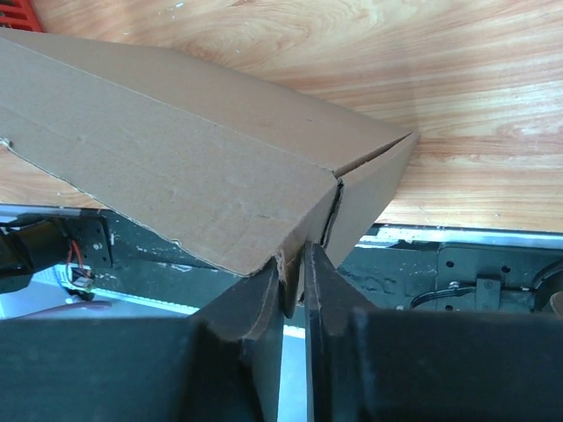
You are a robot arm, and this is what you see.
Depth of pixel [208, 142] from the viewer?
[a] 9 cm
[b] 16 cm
[b]
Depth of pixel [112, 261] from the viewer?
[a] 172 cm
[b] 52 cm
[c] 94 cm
[b]
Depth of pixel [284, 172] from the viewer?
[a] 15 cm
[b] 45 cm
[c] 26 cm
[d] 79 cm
[a]
